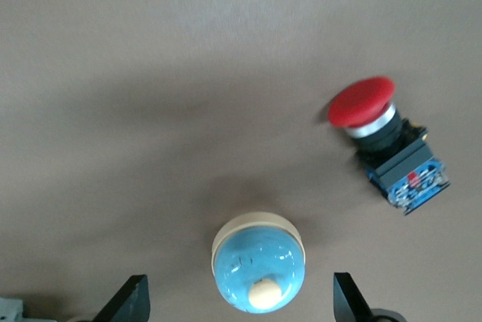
Q1. Which side of the fingers is the red-capped push button on, and how far over? Give it in m.
A1. 0.061 meters right.

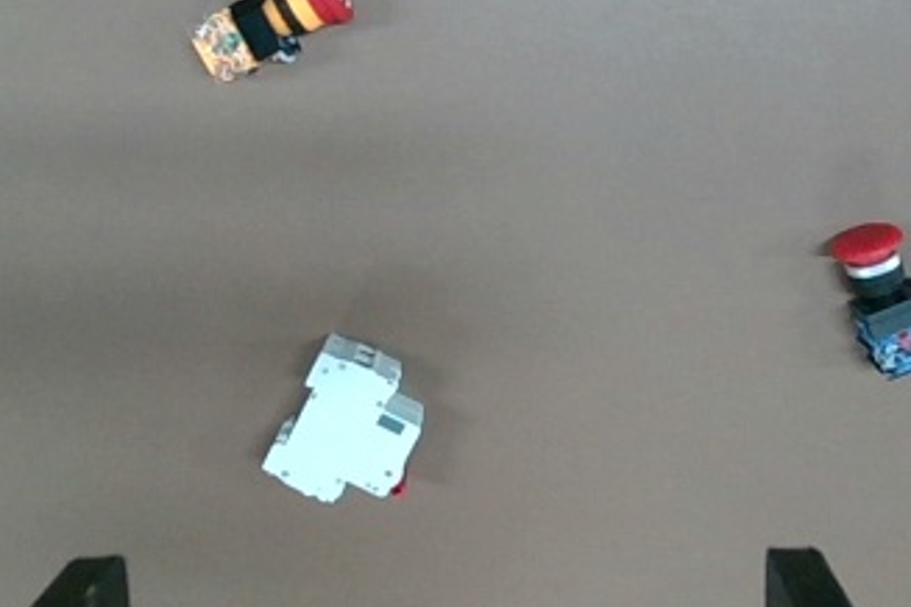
Q2. Which side of the fingers is the white breaker on, and how far over? Give it in m.
A2. 0.071 meters left.

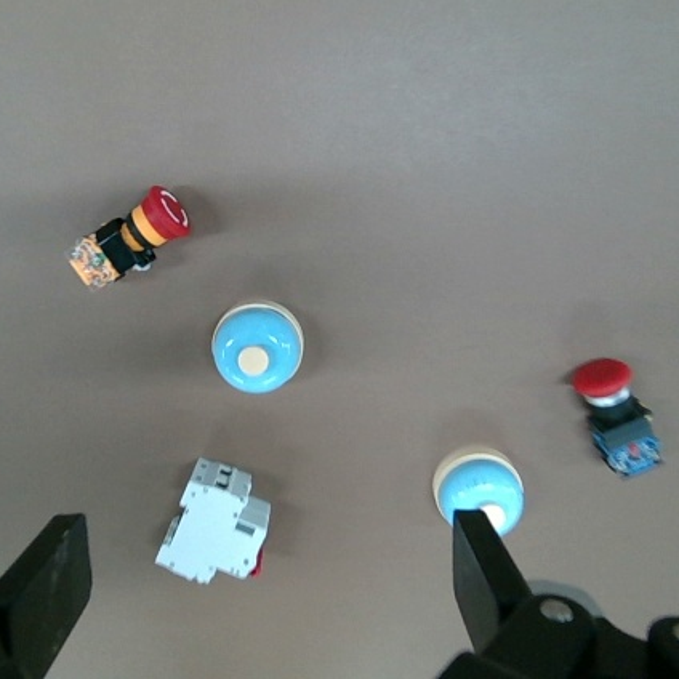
Q3. Which side of the fingers is the white breaker on, and how far over? Give it in m.
A3. 0.052 meters left.

